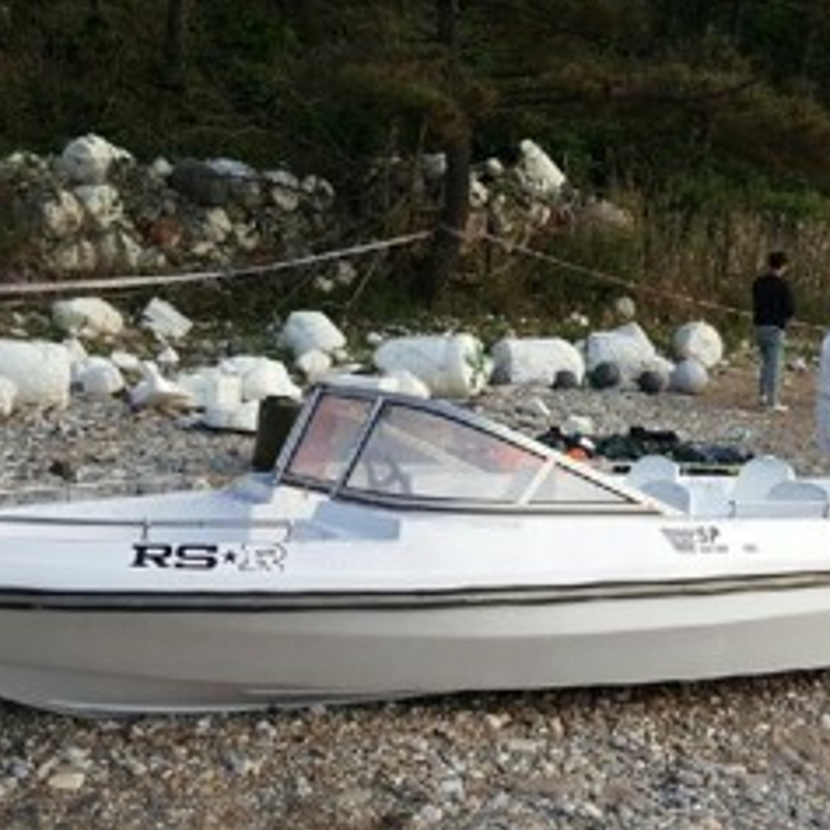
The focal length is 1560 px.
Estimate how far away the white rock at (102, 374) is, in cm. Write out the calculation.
Opposite edges: (73, 378), (125, 378)
Physical size ~ 39.3 cm
Apparent size = 125 - 73 = 52 px
Distance from the camera = focal length * physical size / apparent size = 1560 * 39.3 / 52 = 1179.0 cm
